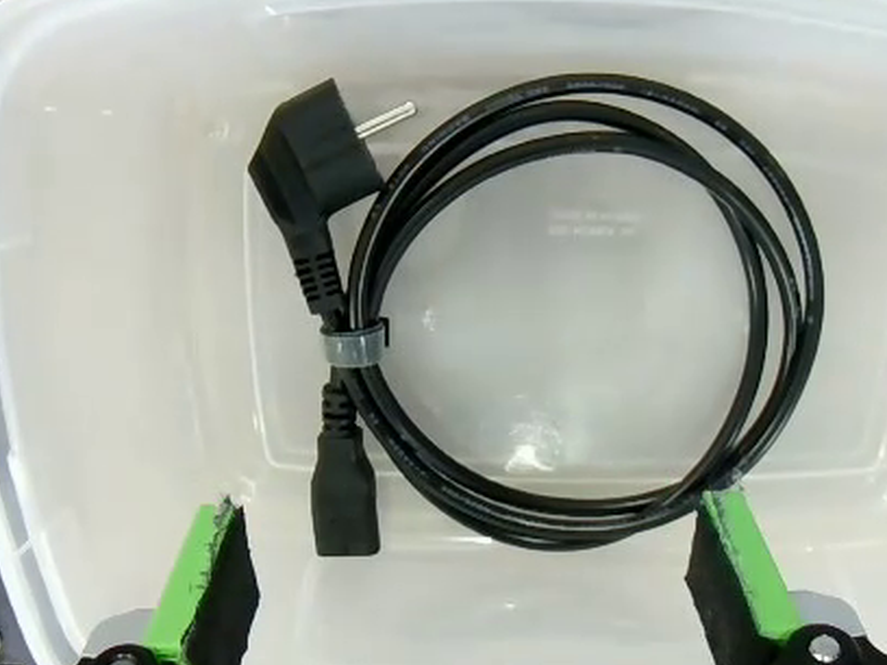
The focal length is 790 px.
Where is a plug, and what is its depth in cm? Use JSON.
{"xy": [311, 168], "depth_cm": 21.8}
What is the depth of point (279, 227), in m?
0.233
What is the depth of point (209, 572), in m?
0.118
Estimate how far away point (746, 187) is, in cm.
24.5
